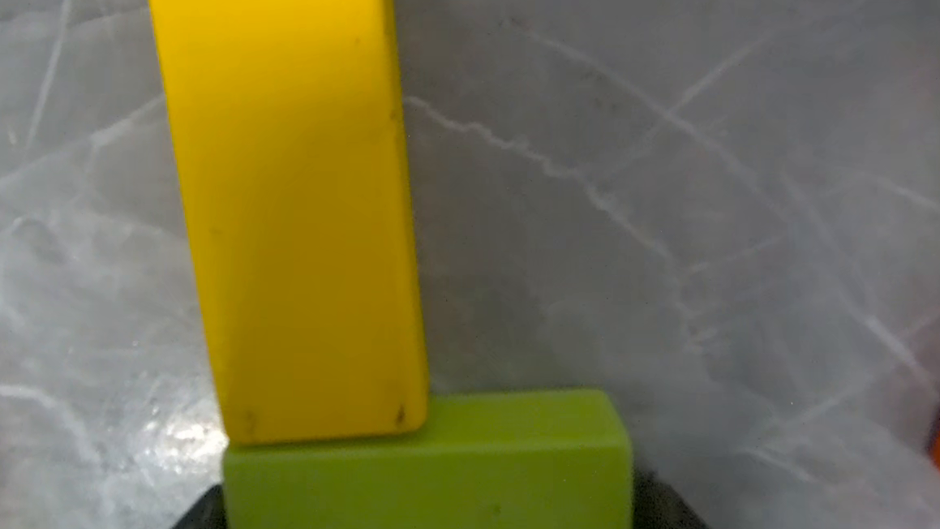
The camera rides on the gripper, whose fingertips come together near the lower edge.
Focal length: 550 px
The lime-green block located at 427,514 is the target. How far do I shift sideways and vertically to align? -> 0.002 metres right and 0.015 metres up.
